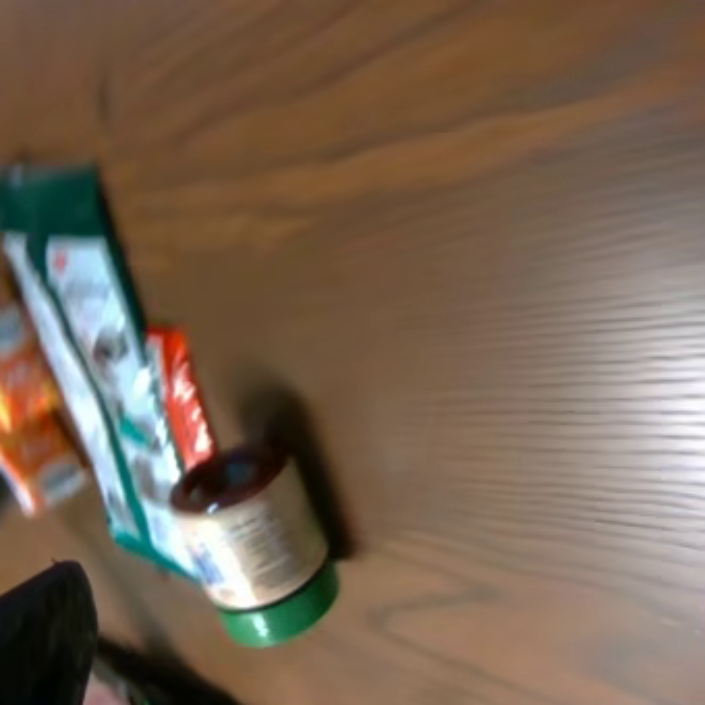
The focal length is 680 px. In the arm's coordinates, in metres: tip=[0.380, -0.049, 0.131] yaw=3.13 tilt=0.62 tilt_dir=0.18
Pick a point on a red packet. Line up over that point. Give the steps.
Red packet: at (168, 343)
Going straight down, the gripper lands at: (677, 283)
Error right in the picture: about -0.258 m
Error up in the picture: about -0.102 m
Picture right, in the arm's axes = (cos(yaw), sin(yaw)) = (cos(3.13), sin(3.13)) = (-1.000, 0.012)
Picture up, in the arm's axes = (-sin(yaw), cos(yaw)) = (-0.012, -1.000)
Move = error right * picture right + error up * picture up = -0.258 * (-1.000, 0.012) + (-0.102) * (-0.012, -1.000) = (0.259, 0.099) m
New position = tip + move = (0.380, -0.049) + (0.259, 0.099) = (0.639, 0.050) m
Length of the move = sqrt(0.259^2 + 0.099^2) = 0.277 m
Lined up to begin with (within 0.02 m)? 0.277 >= 0.02, so no
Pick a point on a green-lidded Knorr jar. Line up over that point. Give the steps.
Green-lidded Knorr jar: at (251, 529)
Going straight down, the gripper lands at: (677, 283)
Error right in the picture: about -0.156 m
Error up in the picture: about -0.154 m
Picture right, in the arm's axes = (cos(yaw), sin(yaw)) = (cos(3.13), sin(3.13)) = (-1.000, 0.012)
Picture up, in the arm's axes = (-sin(yaw), cos(yaw)) = (-0.012, -1.000)
Move = error right * picture right + error up * picture up = -0.156 * (-1.000, 0.012) + (-0.154) * (-0.012, -1.000) = (0.158, 0.152) m
New position = tip + move = (0.380, -0.049) + (0.158, 0.152) = (0.538, 0.103) m
Length of the move = sqrt(0.158^2 + 0.152^2) = 0.219 m
Lined up to begin with (within 0.02 m)? 0.219 >= 0.02, so no
